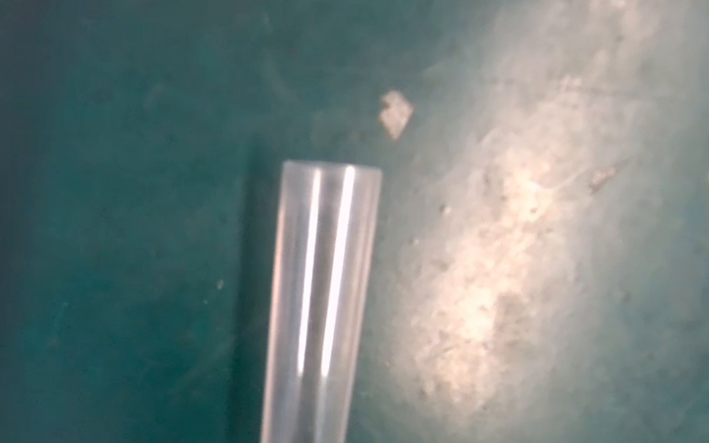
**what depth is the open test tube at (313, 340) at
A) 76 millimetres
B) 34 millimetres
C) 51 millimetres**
A)

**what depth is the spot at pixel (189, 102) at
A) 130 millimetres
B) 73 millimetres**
B)

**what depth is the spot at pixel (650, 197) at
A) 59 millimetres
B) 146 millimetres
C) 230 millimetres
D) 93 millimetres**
D)

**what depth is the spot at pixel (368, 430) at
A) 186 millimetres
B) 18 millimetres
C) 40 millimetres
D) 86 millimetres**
D)

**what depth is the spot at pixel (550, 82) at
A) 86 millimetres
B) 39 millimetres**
A)

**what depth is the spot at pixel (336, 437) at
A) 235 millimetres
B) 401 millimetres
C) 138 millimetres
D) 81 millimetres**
D)

